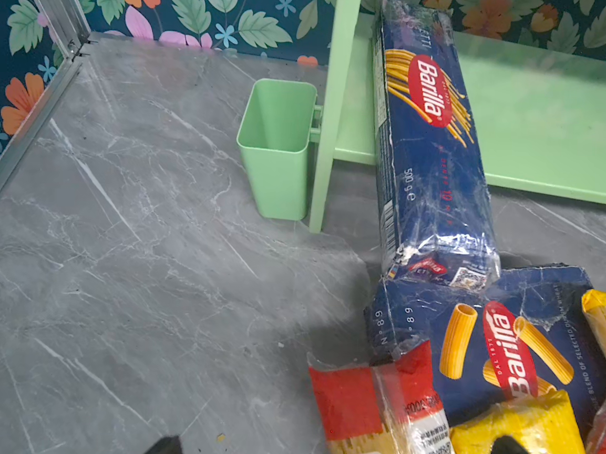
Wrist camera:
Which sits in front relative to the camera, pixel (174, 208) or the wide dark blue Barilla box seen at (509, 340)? the wide dark blue Barilla box seen at (509, 340)
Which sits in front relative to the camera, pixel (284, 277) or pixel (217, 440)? pixel (217, 440)
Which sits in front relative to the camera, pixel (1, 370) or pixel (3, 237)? pixel (1, 370)
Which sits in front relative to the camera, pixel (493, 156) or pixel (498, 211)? pixel (493, 156)
